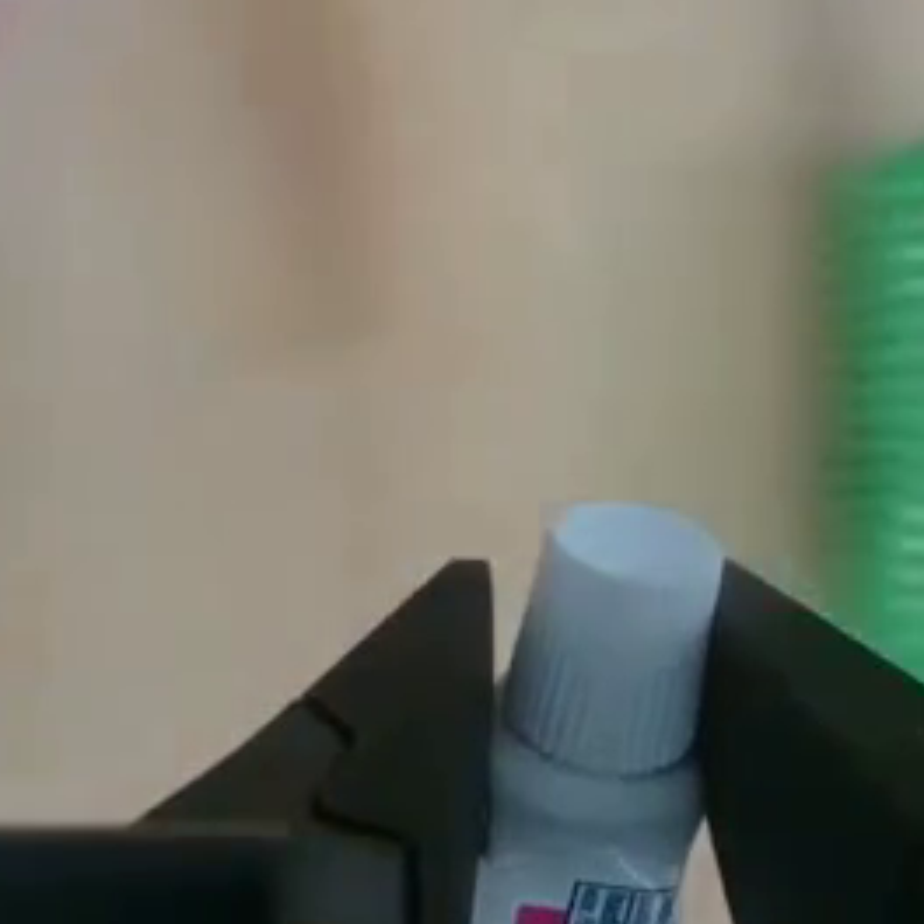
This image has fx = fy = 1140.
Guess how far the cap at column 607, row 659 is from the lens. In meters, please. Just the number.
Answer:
0.087
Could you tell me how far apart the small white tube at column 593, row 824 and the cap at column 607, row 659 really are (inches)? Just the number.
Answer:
0.5
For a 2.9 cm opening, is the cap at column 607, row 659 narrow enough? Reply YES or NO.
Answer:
YES
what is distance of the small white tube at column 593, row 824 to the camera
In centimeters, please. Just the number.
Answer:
8.8
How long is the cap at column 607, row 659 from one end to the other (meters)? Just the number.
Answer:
0.021
